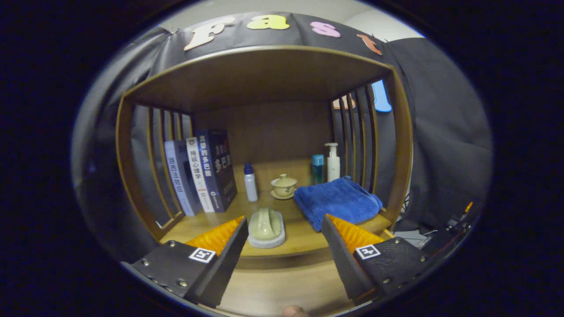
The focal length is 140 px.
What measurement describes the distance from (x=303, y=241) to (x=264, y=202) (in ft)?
0.682

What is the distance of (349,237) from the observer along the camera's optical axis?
9.4 cm

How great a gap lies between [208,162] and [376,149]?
0.407 m

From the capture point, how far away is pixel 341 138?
1.572ft

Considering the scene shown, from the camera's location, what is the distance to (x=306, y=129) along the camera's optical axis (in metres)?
0.501

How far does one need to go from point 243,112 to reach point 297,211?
401 mm

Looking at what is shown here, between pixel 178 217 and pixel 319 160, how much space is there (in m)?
0.464

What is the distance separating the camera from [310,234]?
25.5 cm

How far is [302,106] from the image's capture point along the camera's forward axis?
47.8 centimetres

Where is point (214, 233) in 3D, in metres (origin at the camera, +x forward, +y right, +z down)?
(0.100, -0.060, 0.067)

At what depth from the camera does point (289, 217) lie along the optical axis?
0.327 metres

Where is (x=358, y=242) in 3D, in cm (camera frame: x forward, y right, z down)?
(8.3, 5.4, 6.7)

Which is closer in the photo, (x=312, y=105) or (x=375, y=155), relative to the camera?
(x=375, y=155)

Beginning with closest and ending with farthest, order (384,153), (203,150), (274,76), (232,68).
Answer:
(232,68)
(274,76)
(203,150)
(384,153)

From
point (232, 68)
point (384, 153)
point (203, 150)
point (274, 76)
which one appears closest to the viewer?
point (232, 68)

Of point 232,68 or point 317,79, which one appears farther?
point 317,79

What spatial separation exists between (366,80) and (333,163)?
0.993 feet

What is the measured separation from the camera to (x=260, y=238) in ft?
0.725

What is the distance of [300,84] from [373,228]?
418 mm

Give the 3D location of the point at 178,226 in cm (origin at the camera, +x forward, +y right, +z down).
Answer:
(26.6, -27.9, 18.5)

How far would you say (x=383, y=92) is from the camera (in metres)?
0.524

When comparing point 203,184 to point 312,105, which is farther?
point 312,105

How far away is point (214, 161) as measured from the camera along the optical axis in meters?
0.350
